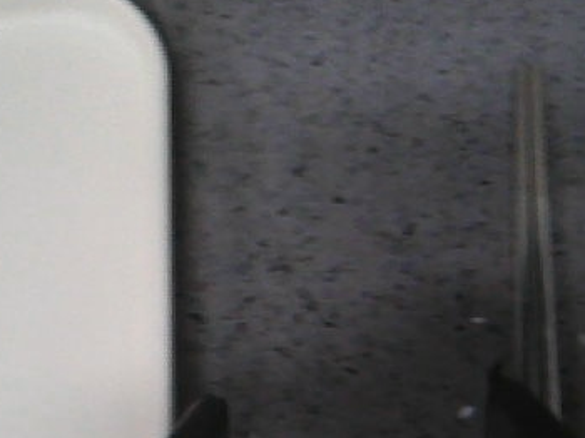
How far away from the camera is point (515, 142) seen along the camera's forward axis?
0.229 metres

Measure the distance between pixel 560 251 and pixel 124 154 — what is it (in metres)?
0.123

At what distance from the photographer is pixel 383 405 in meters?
0.214

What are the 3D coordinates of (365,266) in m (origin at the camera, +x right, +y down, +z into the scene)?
(0.020, 0.013, 0.223)

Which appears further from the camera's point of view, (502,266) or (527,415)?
(502,266)

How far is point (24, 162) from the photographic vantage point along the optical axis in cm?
23.3

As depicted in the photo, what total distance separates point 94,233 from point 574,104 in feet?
0.455

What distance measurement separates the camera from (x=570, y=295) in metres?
0.218

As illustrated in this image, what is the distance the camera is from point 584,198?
0.736 ft

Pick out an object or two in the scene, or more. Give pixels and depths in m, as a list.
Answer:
- chopsticks (542, 226): 0.222 m

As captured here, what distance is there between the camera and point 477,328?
217 mm

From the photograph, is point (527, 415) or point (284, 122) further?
point (284, 122)

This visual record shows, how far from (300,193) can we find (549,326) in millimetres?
76

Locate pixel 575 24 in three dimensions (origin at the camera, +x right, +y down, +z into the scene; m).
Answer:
(0.083, -0.057, 0.237)

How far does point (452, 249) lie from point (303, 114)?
2.24 inches

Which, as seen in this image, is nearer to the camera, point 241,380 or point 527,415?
point 527,415

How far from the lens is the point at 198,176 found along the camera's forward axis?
0.759 feet

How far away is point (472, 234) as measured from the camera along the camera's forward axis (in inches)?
8.80
